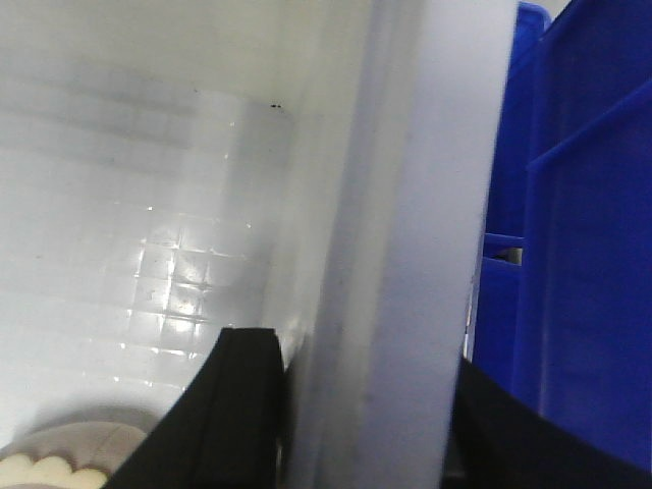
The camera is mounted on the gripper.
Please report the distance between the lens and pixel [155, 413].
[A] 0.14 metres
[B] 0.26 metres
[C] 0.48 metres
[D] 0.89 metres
[B] 0.26 metres
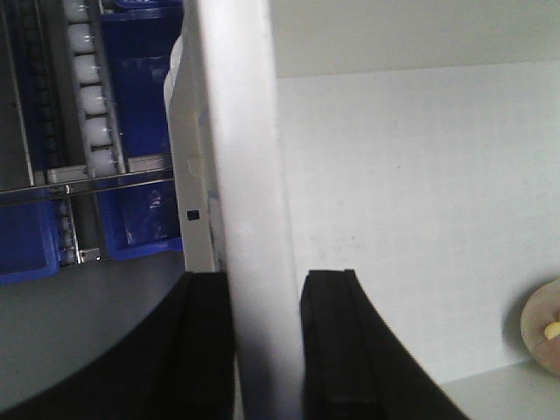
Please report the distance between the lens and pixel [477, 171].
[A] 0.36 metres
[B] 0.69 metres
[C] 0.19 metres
[A] 0.36 metres
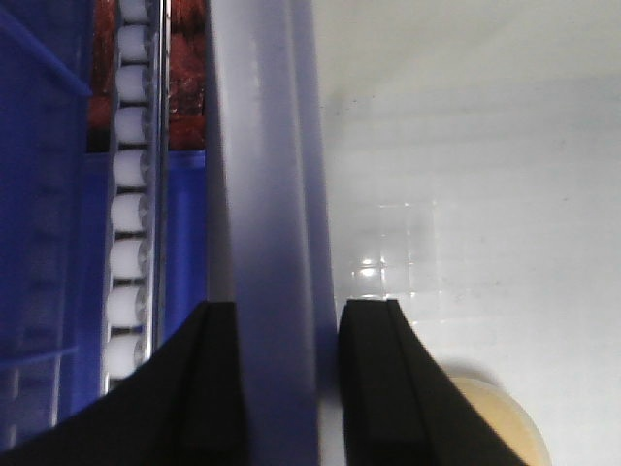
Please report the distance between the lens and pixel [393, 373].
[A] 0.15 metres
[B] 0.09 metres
[B] 0.09 metres
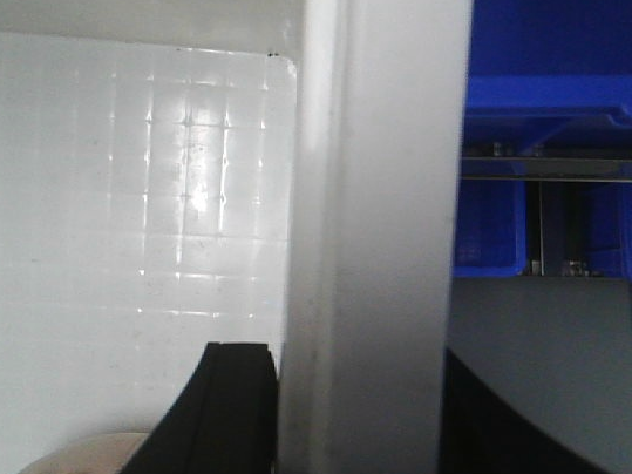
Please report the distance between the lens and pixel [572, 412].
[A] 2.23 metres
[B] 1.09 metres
[B] 1.09 metres
